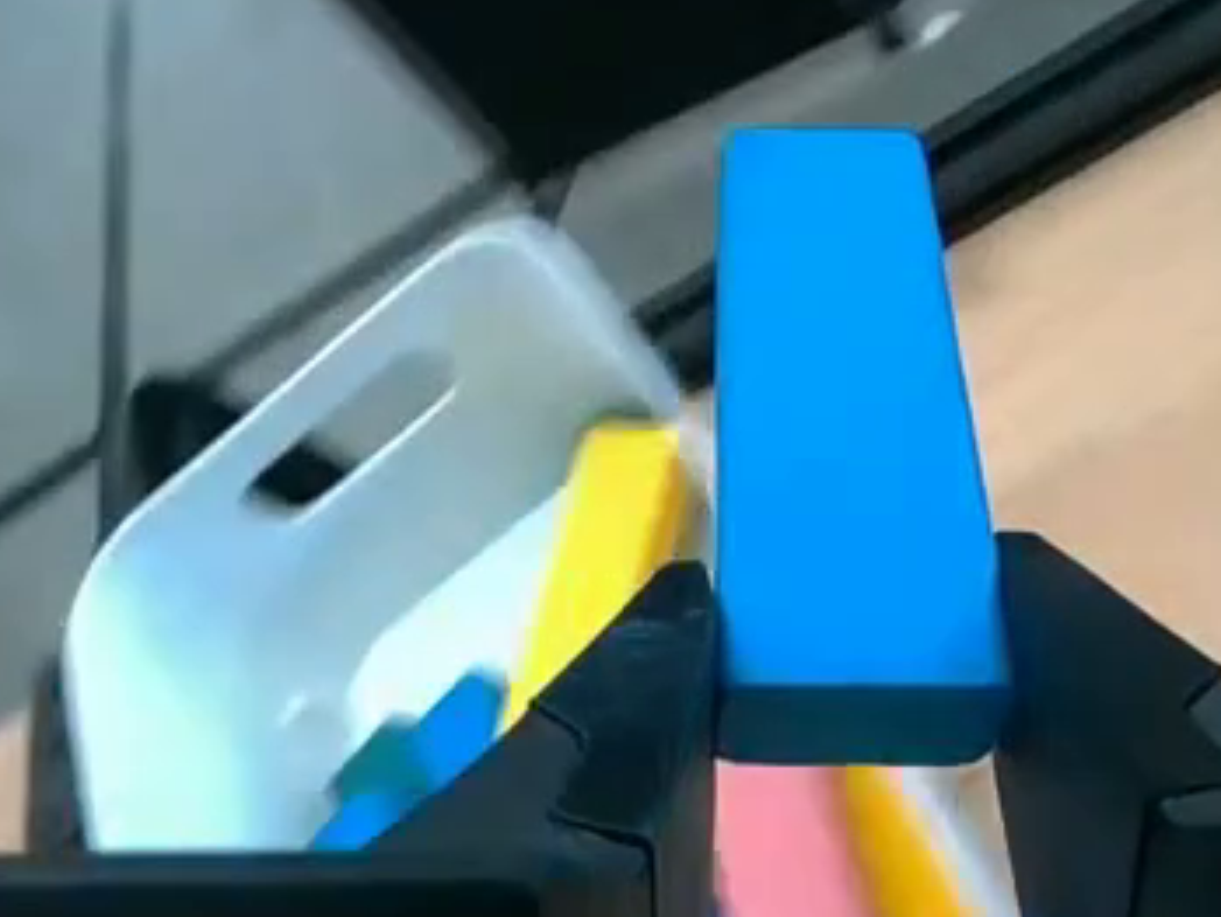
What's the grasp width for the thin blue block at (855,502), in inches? 0.9 in
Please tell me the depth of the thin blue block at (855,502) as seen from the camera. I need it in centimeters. 9.9 cm
